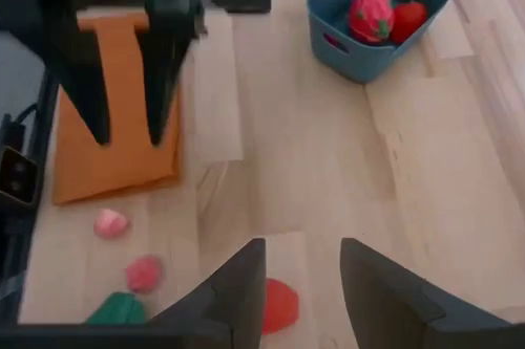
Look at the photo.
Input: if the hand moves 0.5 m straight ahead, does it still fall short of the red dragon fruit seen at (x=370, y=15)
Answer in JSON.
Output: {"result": false}
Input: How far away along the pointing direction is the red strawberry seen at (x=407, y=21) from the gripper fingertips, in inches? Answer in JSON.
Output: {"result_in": 12}
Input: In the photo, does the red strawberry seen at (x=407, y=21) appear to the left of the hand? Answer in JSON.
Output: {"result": false}
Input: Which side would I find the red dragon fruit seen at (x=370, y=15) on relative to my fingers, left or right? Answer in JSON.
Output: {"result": "right"}
